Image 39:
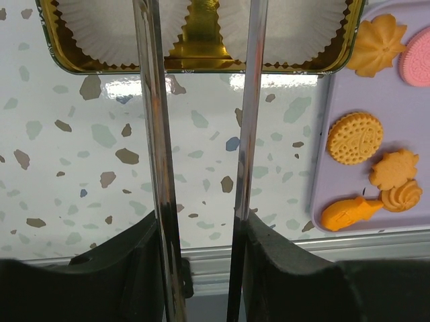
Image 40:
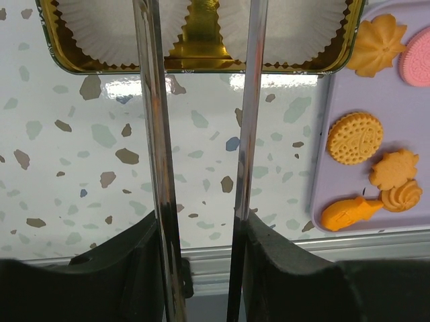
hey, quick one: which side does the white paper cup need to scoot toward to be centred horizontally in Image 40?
left
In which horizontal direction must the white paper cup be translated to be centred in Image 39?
left
